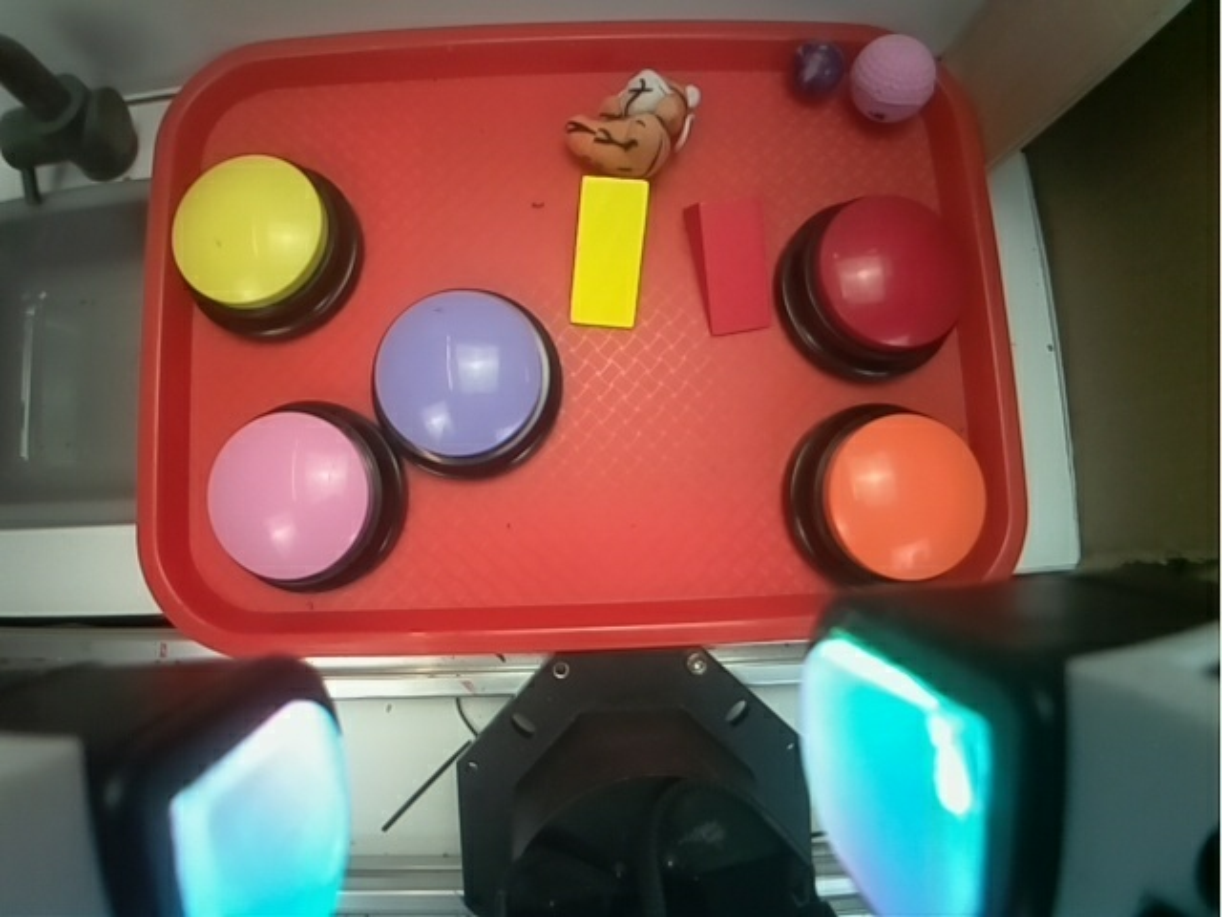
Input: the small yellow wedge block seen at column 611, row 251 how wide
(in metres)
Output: 0.032 metres.
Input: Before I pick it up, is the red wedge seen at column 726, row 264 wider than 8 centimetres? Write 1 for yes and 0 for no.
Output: 0
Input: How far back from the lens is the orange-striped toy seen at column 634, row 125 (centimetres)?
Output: 28.0 centimetres.
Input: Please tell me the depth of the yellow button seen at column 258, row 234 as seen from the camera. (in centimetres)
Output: 27.6 centimetres.
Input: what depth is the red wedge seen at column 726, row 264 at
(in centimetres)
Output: 29.1 centimetres.
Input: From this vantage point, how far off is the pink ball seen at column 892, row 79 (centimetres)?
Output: 28.0 centimetres.
